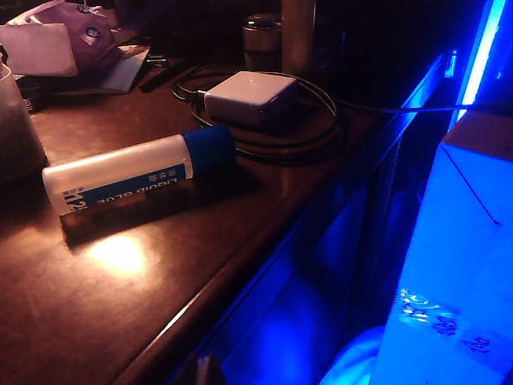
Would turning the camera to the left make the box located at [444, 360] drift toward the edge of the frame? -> yes
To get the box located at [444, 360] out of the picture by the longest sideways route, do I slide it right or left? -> left
